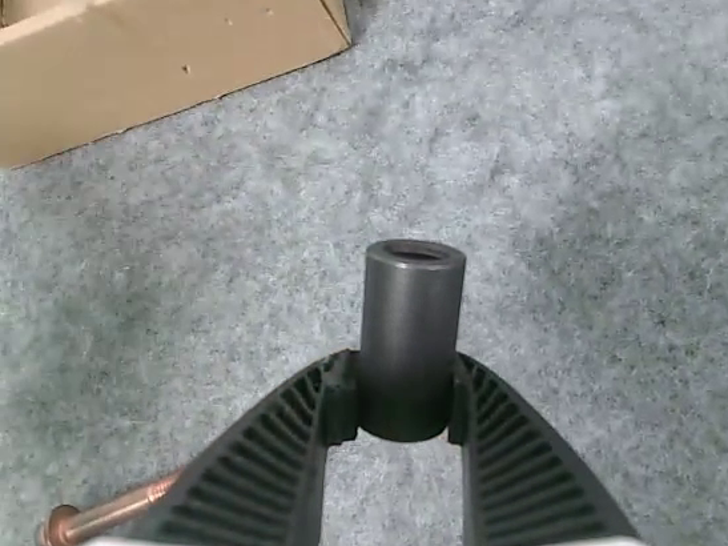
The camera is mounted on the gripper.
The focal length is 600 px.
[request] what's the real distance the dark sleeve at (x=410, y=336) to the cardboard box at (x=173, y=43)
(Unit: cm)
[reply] I get 18.8 cm.
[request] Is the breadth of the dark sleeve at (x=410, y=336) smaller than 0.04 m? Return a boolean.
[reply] True
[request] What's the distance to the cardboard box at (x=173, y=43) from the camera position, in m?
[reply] I'd estimate 0.240 m.
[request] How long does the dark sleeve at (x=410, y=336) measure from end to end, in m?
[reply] About 0.042 m.
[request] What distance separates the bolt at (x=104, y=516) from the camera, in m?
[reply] I'd estimate 0.224 m.
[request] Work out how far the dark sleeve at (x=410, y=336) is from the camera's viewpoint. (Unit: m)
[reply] Its depth is about 0.118 m.
